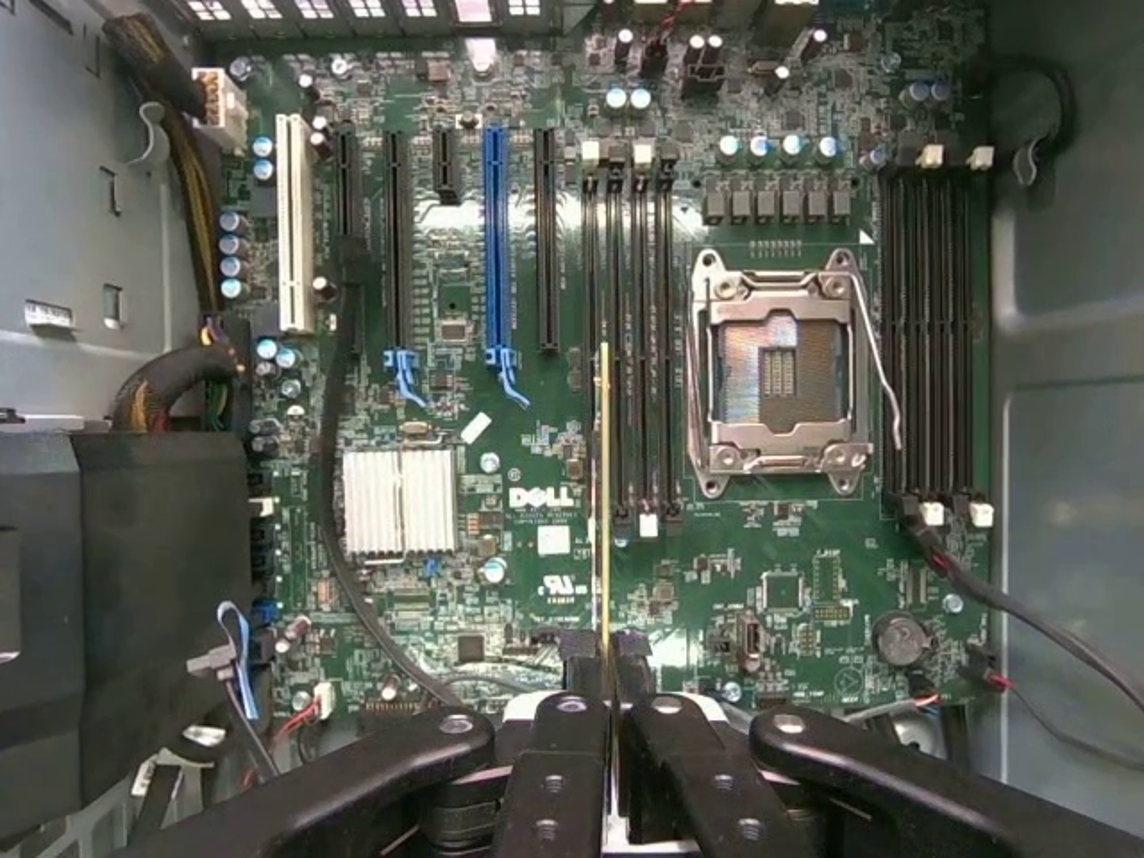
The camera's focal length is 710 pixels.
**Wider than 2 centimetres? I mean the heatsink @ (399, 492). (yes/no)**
yes

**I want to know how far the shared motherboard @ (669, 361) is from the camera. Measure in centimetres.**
29 centimetres

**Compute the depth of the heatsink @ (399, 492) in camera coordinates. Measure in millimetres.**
289 millimetres

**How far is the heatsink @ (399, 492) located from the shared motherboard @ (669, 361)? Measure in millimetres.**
124 millimetres

